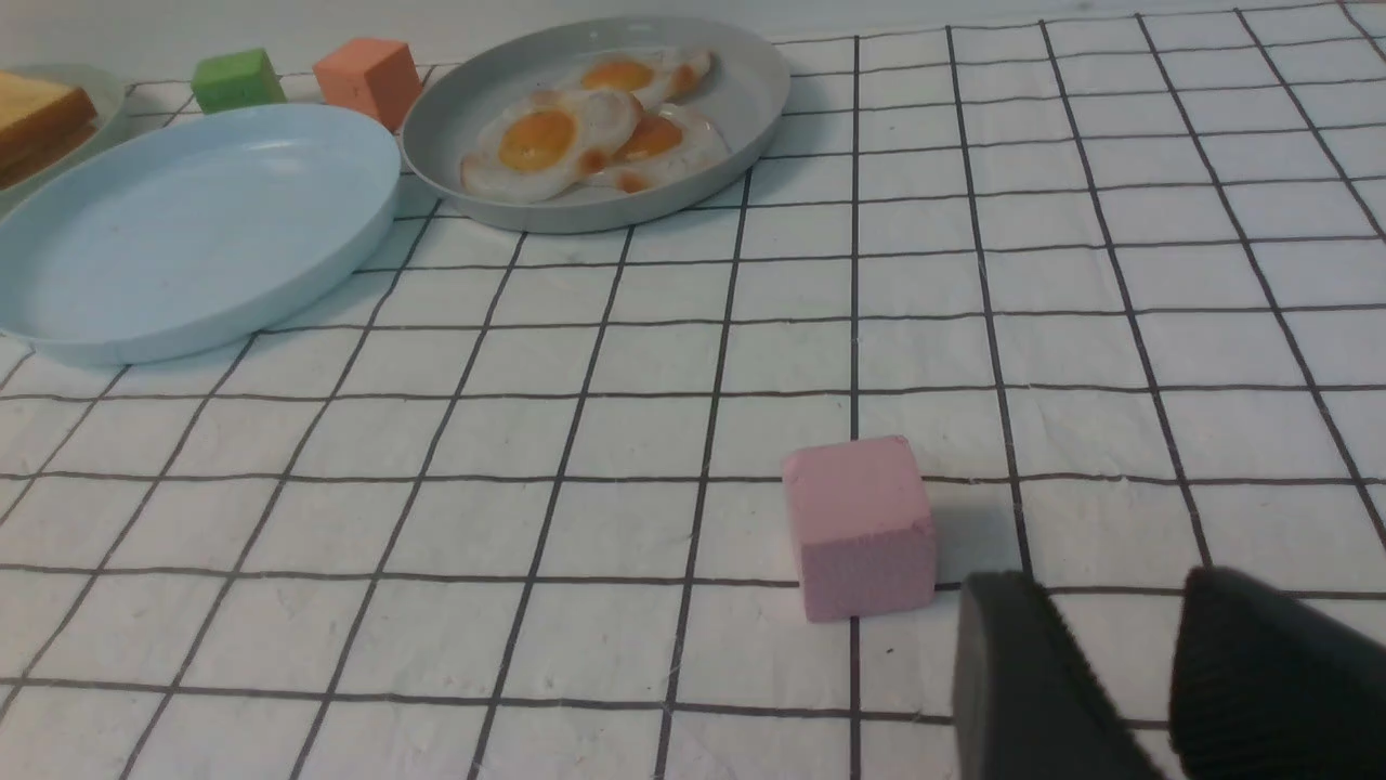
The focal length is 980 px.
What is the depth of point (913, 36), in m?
0.520
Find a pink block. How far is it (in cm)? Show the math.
Location: (861, 527)
Endpoints: (849, 442), (874, 616)
Size in pixels = √((874 - 849)² + (616 - 442)²) = 176 px
Physical size ≈ 4.7 cm
Depth = focal length · physical size / size in pixels = 980 · 4.7 / 176 = 26.2 cm
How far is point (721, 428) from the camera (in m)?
0.327
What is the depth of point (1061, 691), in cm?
8.8
